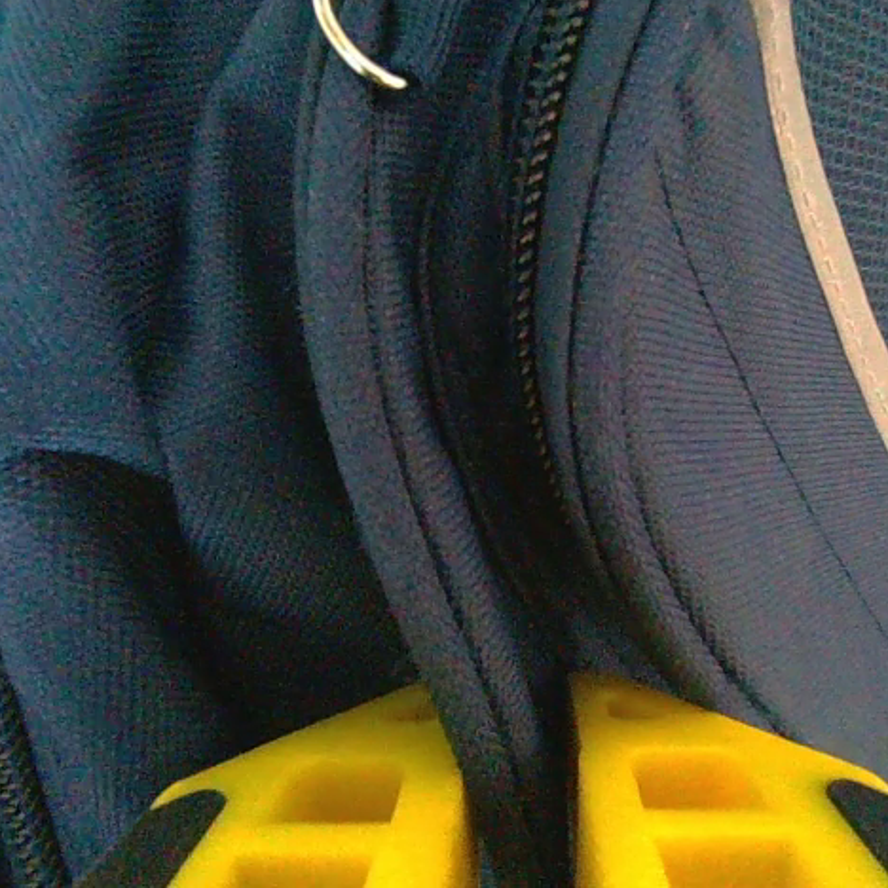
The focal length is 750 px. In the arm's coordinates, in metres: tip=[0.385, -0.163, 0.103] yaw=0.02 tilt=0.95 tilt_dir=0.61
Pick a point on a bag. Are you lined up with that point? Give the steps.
Bag: at (608, 348)
Spot straight below the gripper: (525, 709)
Gap right in the picture ≈ -0.011 m, after correcting for the viewing angle (in raw pixels, the point is right of the landing spot)
Gap up in the picture ≈ 0.042 m
Picture right, in the arm's axes = (cos(yaw), sin(yaw)) = (cos(0.02), sin(0.02)) = (1.000, 0.020)
Picture up, in the arm's axes = (-sin(yaw), cos(yaw)) = (-0.020, 1.000)
Move = gap right · picture right + gap up · picture up = -0.011 · (1.000, 0.020) + 0.042 · (-0.020, 1.000) = (-0.012, 0.042) m
Goal = tip + move = (0.385, -0.163) + (-0.012, 0.042) = (0.373, -0.121) m
Distance to move = √((-0.012)² + 0.042²) = 0.044 m
Lined up (within 0.02 m)? 0.044 ≥ 0.02, so no
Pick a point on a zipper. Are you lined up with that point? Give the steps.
Zipper: at (25, 851)
Spot straight below the gripper: (525, 709)
Gap right in the picture ≈ -0.044 m
Gap up in the picture ≈ -0.014 m
Picture right, in the arm's axes = (cos(yaw), sin(yaw)) = (cos(0.02), sin(0.02)) = (1.000, 0.020)
Picture up, in the arm's axes = (-sin(yaw), cos(yaw)) = (-0.020, 1.000)
Move = gap right · picture right + gap up · picture up = -0.044 · (1.000, 0.020) + (-0.014) · (-0.020, 1.000) = (-0.044, -0.015) m
Goal = tip + move = (0.385, -0.163) + (-0.044, -0.015) = (0.341, -0.178) m
Distance to move = √((-0.044)² + (-0.015)²) = 0.046 m
Lined up (within 0.02 m)? 0.046 ≥ 0.02, so no
